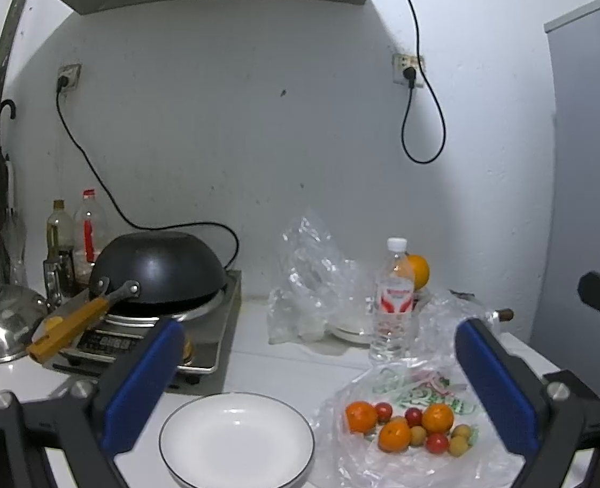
depth at the spot at pixel (465, 458) ... 298 mm
the empty white plate at pixel (236, 444) z distance from camera ... 338 mm
the black wok at pixel (158, 266) camera range ... 555 mm
camera-to-cooker at pixel (207, 338) distance ... 469 mm
farther one between the spot at pixel (368, 440) and the spot at pixel (547, 175) ... the spot at pixel (547, 175)
